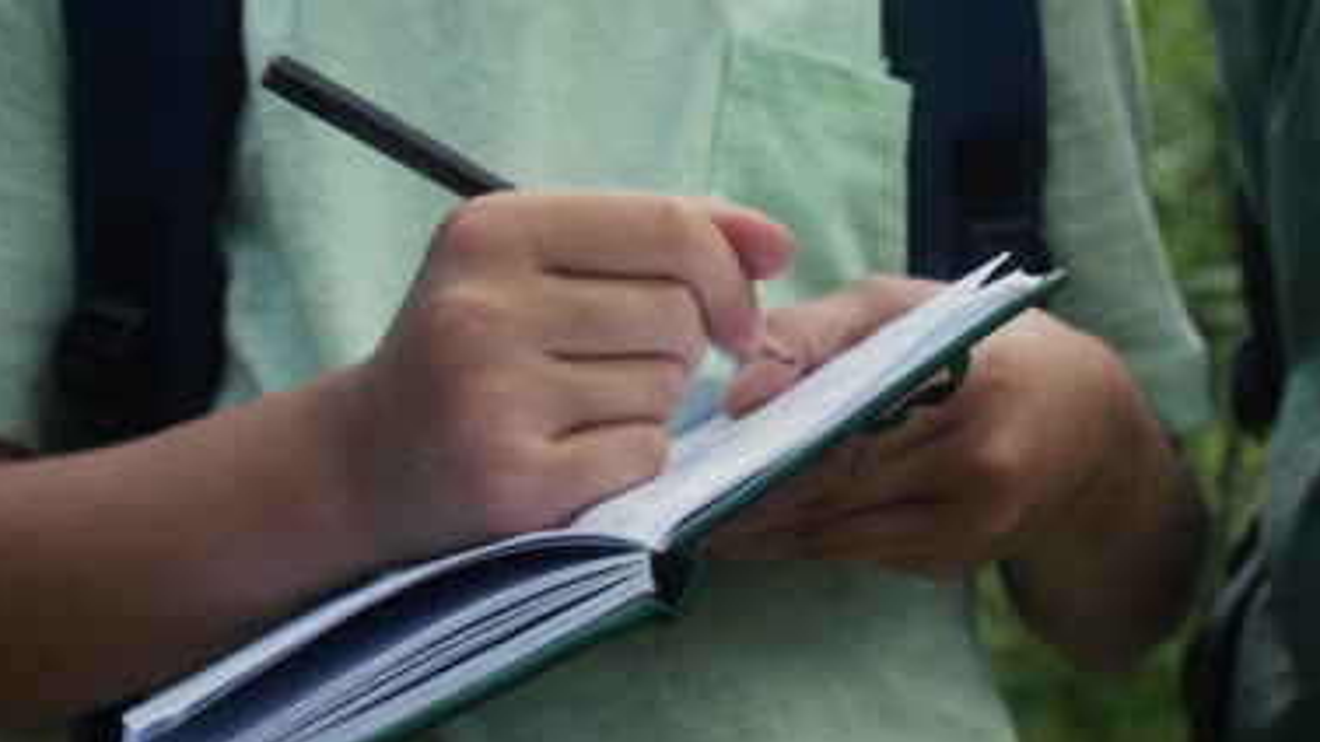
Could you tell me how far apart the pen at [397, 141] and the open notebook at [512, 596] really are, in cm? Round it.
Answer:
12 cm.
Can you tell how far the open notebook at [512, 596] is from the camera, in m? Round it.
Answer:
0.61 m.
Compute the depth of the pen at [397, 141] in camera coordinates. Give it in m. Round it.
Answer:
0.65 m.
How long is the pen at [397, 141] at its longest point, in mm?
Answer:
147 mm.
